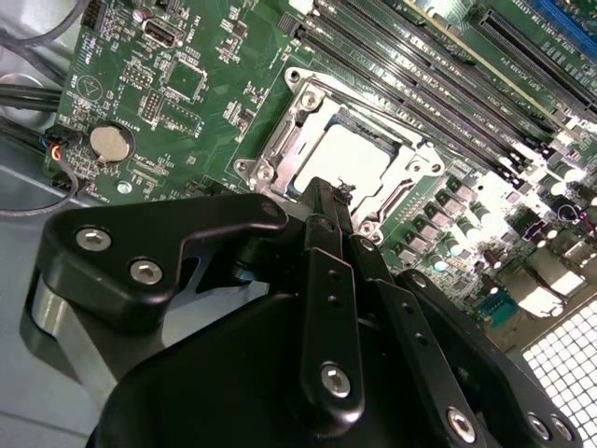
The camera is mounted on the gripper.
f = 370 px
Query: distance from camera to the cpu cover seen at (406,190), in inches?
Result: 8.3 in
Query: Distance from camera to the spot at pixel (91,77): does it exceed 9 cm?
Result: yes
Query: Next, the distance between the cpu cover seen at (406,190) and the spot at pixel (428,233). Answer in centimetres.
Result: 3.3 cm
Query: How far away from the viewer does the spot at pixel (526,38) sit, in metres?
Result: 0.168 m
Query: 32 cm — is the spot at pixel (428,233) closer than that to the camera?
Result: yes
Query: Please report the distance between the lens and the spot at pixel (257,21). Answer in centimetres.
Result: 17.0 cm
